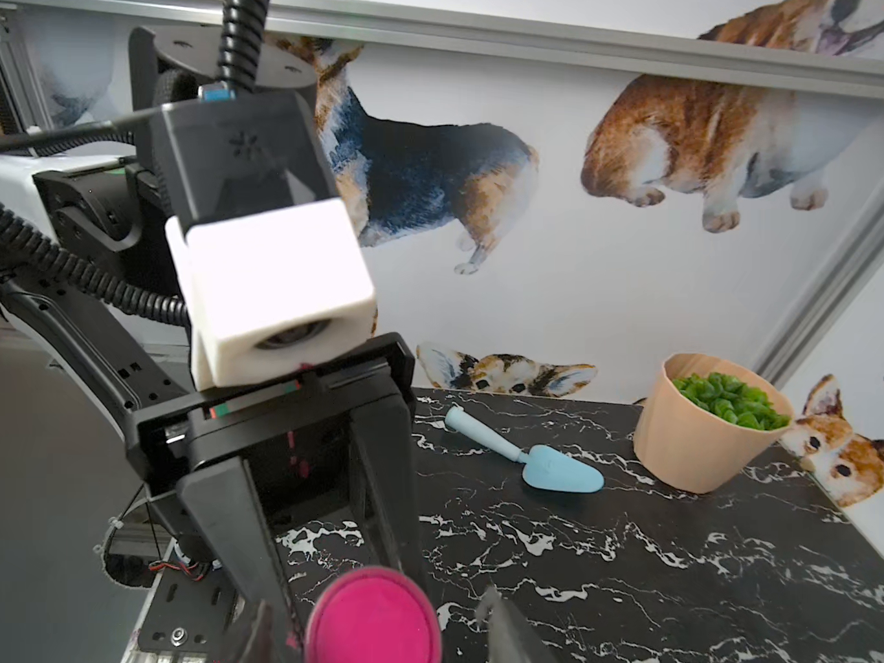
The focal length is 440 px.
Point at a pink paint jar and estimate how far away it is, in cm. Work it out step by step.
Pixel: (375, 637)
Edges: (305, 657), (441, 657)
Size in the image = 441 − 305 = 136 px
Real size ≈ 2.9 cm
Distance from the camera = focal length × real size ÷ size in the image = 440 × 2.9 ÷ 136 = 9.4 cm
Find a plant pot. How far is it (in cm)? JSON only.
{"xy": [694, 448], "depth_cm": 49.1}
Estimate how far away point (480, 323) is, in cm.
64.0
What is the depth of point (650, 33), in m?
0.45
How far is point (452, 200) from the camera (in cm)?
54.0
